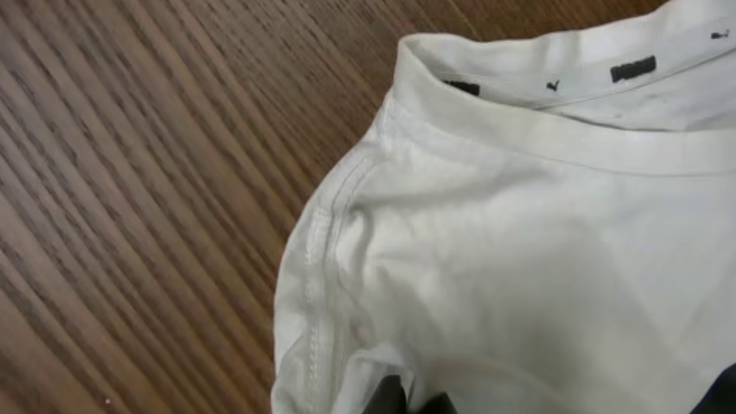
Input: How far is the spot at 294,245 from me, looking through this camera? No need to be exact. Reply in plain English.
Output: Roughly 157 millimeters.
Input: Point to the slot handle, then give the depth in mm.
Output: I don't see any slot handle in this image.
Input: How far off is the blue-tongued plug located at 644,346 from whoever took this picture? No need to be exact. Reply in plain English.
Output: There isn't a blue-tongued plug in this view.
Input: Distance, the spot at 663,304 to the spot at 335,386? No need to be exact. Reply in plain English.
Output: It comes to 112 millimeters.
